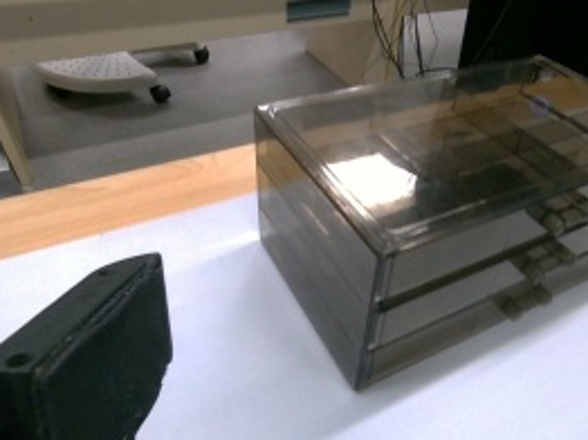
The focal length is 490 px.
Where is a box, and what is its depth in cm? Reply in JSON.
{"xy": [463, 187], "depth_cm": 23.2}
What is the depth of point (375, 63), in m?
1.643
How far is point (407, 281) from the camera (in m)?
0.213
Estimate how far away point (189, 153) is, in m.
1.437
